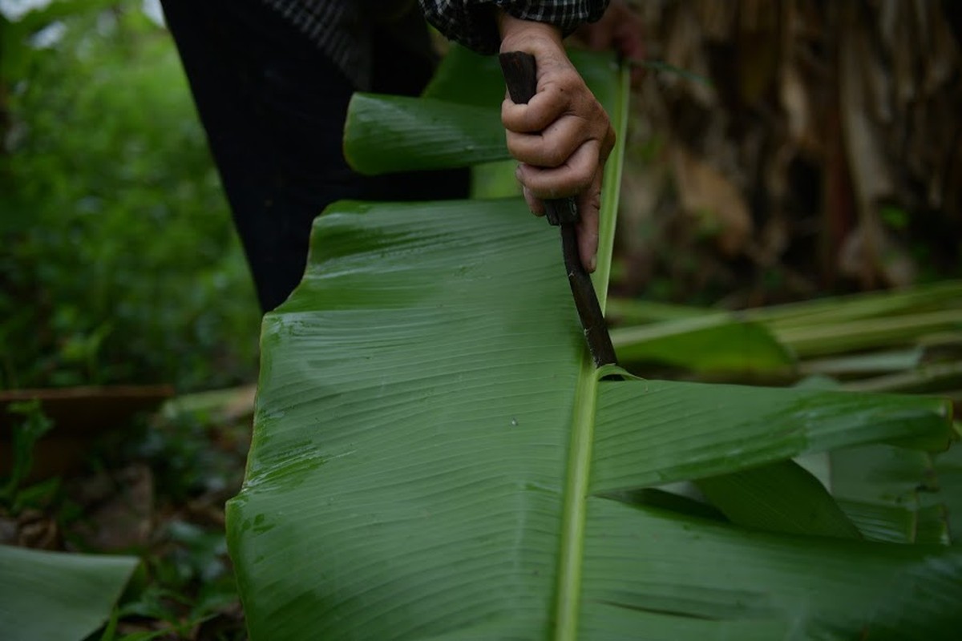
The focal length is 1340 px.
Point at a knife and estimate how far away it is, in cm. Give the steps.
Pixel: (562, 218)
Opposite edges: (513, 51), (605, 362)
Size in pixels = sqrt((605 - 513)^2 + (362 - 51)^2) = 324 px
Real size: about 24.0 cm
Depth = focal length * real size / size in pixels = 1340 * 24.0 / 324 = 99.3 cm
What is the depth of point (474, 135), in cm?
116.4
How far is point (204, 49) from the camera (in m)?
1.30
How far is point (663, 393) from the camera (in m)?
0.93
